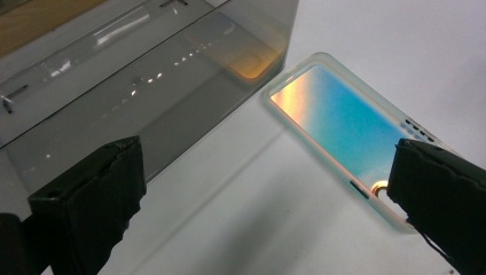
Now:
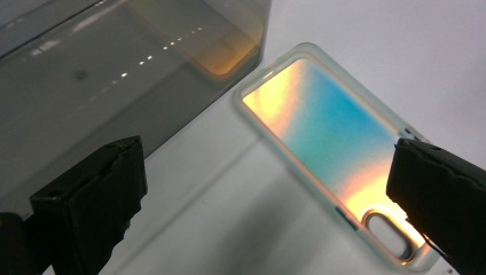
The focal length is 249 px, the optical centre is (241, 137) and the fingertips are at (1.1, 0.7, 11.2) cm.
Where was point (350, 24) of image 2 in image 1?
[356, 36]
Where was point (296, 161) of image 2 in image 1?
[317, 146]
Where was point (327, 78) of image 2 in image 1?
[338, 80]
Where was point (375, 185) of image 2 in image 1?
[382, 165]
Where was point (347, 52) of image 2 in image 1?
[355, 58]
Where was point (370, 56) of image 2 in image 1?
[374, 62]
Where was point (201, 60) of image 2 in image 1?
[234, 66]
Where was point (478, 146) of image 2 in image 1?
[471, 134]
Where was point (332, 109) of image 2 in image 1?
[344, 105]
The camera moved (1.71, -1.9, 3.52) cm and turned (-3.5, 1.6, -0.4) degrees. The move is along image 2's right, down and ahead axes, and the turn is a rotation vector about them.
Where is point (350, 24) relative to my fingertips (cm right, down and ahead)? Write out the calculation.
In image 1: (356, 36)
Lens distortion: small
Corrected for the turn = (356, 36) rotated by (3.5, -1.6, 0.4) degrees = (351, 20)
Shift in y = 20 - 24 = -4 px, too small to triangulate
Depth: about 19.7 cm
Right of the camera = (x - centre x) * depth / focal length = (350 - 241) * 19.7 / 249 = 8.6 cm
Down from the camera = (y - centre y) * depth / focal length = (24 - 137) * 19.7 / 249 = -8.9 cm
From the fingertips = (right, down, depth) - fingertips = (8.6, -8.9, 19.7) - (1.1, 0.7, 11.2) = (7.5, -9.6, 8.5) cm
Between the fingers? no
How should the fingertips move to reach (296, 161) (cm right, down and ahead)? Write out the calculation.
In image 1: (317, 146)
Lens distortion: small
Corrected for the turn = (317, 146) rotated by (3.5, -1.6, 0.4) degrees = (309, 131)
Shift in y = 131 - 161 = -30 px
Pixels from centre = 131 - 137 = -6 px
Depth = (focal length * move down - pixels from centre * move ahead) / shift = (249 * (-1.9) - (-6) * 3.52) / (-30) = (-473.1 - (-21.12)) / (-30) = -451.98 / (-30) = 15.1 cm
Right of the camera = (x - centre x) * depth / focal length = (296 - 241) * 15.1 / 249 = 3.3 cm
Down from the camera = (y - centre y) * depth / focal length = (161 - 137) * 15.1 / 249 = 1.5 cm
From the fingertips = (right, down, depth) - fingertips = (3.3, 1.5, 15.1) - (1.1, 0.7, 11.2) = (2.2, 0.8, 3.9) cm
Between the fingers? no
